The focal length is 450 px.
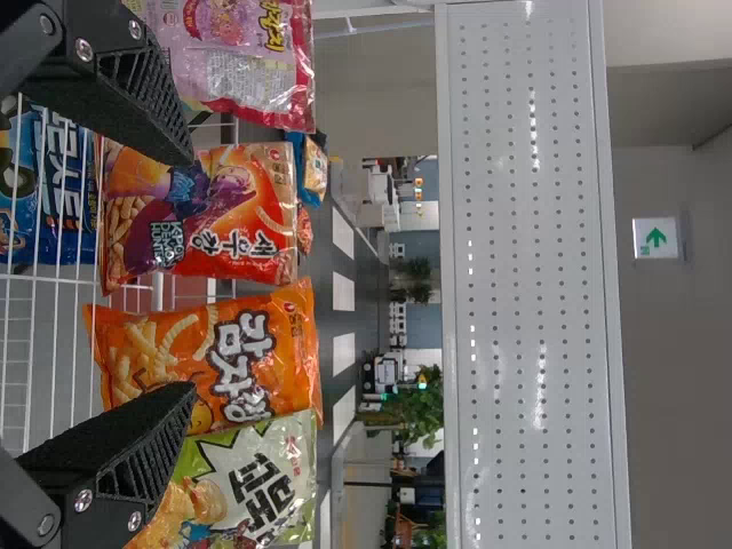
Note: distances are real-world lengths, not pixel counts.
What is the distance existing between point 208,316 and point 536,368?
1.133 ft

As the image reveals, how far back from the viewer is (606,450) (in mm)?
461

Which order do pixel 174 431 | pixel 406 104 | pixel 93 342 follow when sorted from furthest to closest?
pixel 406 104, pixel 93 342, pixel 174 431

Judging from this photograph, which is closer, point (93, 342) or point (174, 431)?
point (174, 431)

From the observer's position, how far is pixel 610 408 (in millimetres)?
465

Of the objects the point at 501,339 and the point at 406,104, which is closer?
the point at 501,339

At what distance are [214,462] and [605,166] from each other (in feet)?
1.687

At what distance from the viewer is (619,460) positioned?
1.502ft

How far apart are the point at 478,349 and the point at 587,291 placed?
0.433ft

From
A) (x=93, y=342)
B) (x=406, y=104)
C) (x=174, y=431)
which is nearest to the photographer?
(x=174, y=431)

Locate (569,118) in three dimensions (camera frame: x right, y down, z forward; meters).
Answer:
(0.220, -0.172, 0.499)

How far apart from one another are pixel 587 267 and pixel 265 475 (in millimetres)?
401

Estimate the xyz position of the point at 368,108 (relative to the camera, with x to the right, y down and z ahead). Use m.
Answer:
(-0.009, -0.680, 1.865)

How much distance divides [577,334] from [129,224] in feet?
1.539

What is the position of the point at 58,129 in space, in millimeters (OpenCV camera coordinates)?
(-319, -145, 456)

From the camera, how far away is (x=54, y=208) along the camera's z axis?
0.458 m

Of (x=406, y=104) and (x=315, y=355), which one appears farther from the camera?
(x=406, y=104)

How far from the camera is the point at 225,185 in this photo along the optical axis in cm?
46.8

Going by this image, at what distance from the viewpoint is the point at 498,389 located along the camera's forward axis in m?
0.476

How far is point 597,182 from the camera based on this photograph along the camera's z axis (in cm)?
49.0

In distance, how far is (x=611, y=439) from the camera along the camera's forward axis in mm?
460

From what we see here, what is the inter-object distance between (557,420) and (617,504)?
10.1 cm

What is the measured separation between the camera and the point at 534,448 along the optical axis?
466 millimetres
